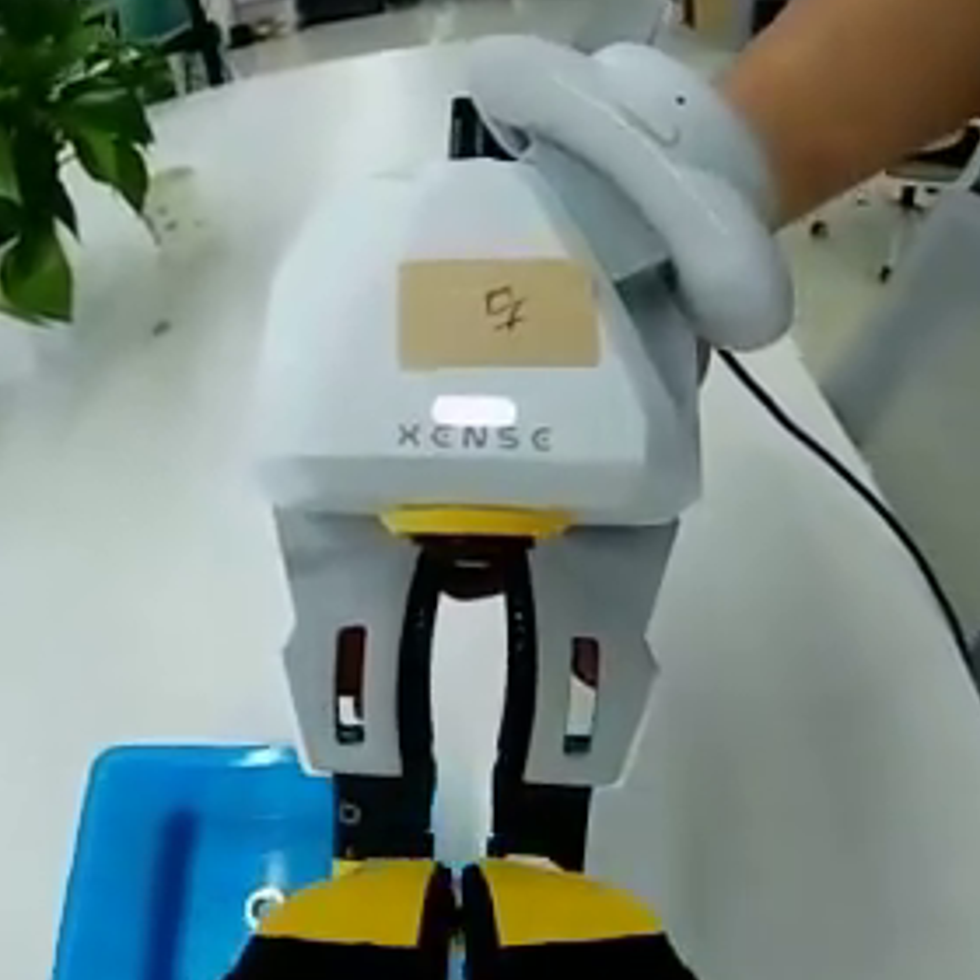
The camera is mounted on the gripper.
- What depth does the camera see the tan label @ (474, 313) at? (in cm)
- 9.1 cm.
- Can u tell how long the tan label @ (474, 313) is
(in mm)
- 25 mm.
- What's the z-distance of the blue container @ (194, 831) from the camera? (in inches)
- 11.0 in.
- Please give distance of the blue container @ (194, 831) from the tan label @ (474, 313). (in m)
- 0.269 m.
